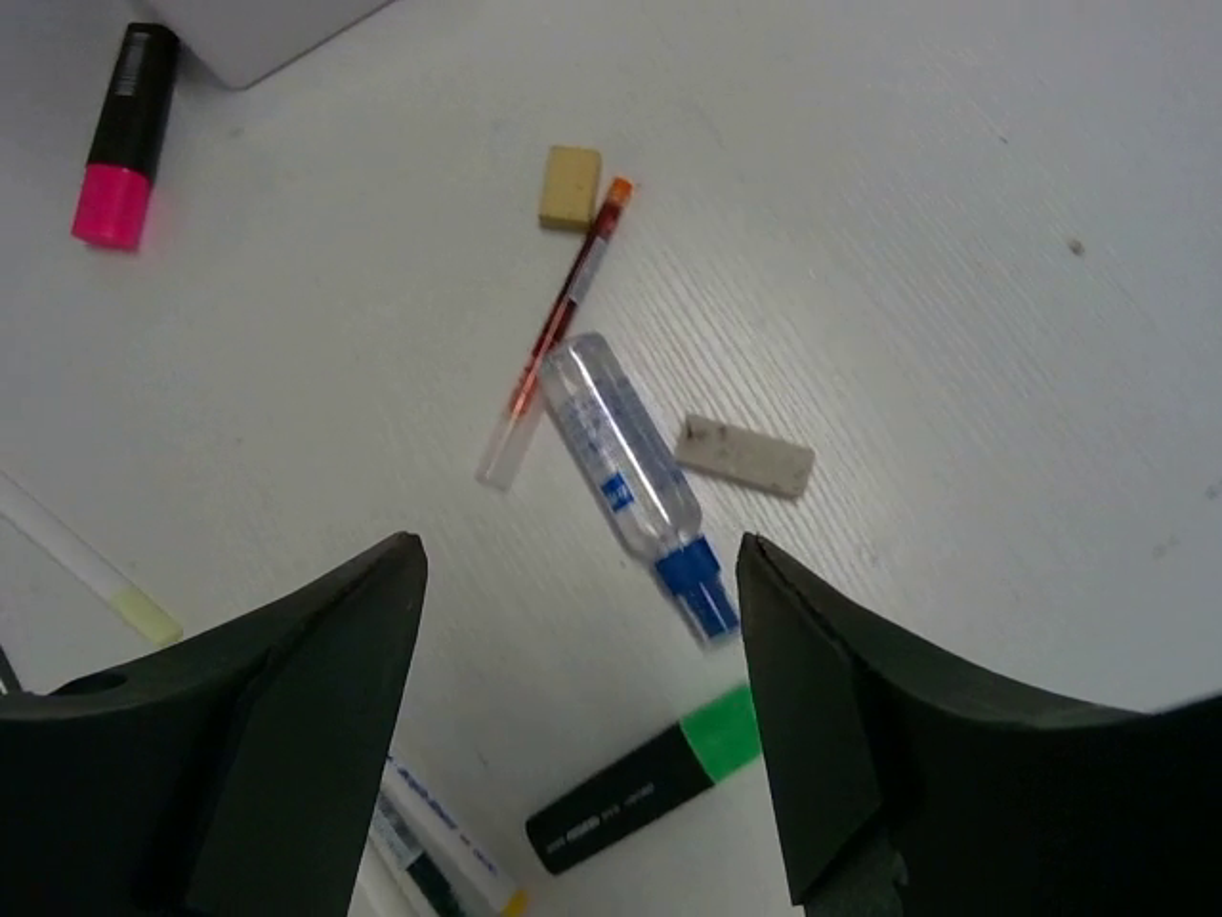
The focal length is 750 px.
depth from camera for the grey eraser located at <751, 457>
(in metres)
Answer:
In this image, the depth of the grey eraser located at <751, 457> is roughly 0.300 metres.
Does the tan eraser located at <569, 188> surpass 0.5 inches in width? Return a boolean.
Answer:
True
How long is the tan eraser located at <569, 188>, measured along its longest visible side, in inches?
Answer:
The true length of the tan eraser located at <569, 188>, not its pixel size, is 1.4 inches.
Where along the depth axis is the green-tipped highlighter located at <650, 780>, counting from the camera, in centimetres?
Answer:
The green-tipped highlighter located at <650, 780> sits 28.4 centimetres from the camera.
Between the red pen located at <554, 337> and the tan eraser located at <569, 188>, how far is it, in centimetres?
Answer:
Straight-line distance, the tan eraser located at <569, 188> to the red pen located at <554, 337>: 6.4 centimetres.
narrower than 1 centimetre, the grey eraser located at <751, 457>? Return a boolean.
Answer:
False
